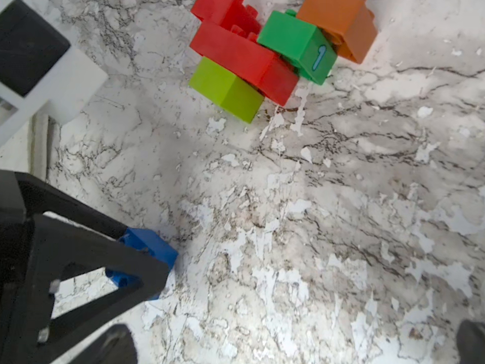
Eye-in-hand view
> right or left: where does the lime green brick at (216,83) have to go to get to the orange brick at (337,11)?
right
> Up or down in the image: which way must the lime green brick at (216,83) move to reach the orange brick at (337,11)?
up
